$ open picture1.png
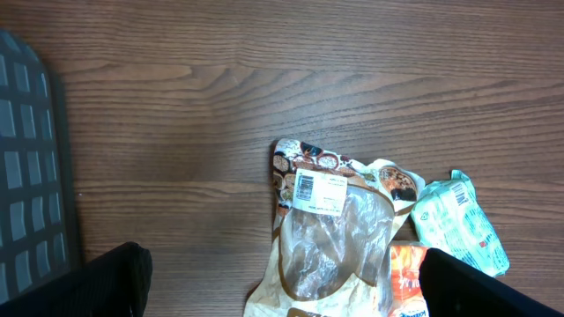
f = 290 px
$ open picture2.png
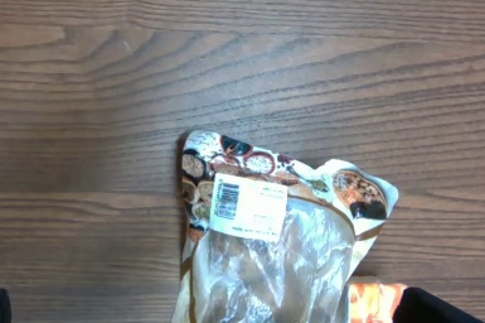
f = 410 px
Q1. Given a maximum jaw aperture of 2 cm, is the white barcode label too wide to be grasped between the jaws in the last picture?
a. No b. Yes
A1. b

